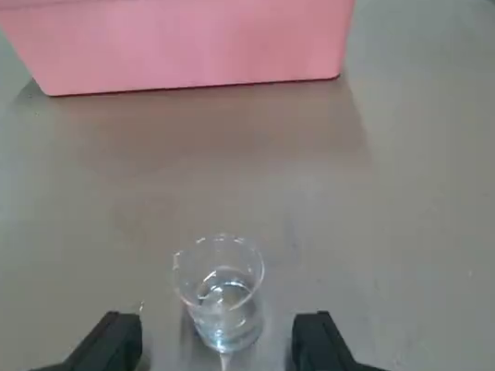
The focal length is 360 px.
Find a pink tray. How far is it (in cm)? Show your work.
Location: (86, 38)
Opposite edges: (8, 39), (345, 39)
Size in pixels = 345 − 8 = 337 px
Real size ≈ 29.8 cm
Depth = focal length × real size ÷ size in pixels = 360 × 29.8 ÷ 337 = 31.8 cm
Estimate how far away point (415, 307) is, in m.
0.180
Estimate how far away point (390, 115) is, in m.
0.294
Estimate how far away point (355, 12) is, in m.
0.451
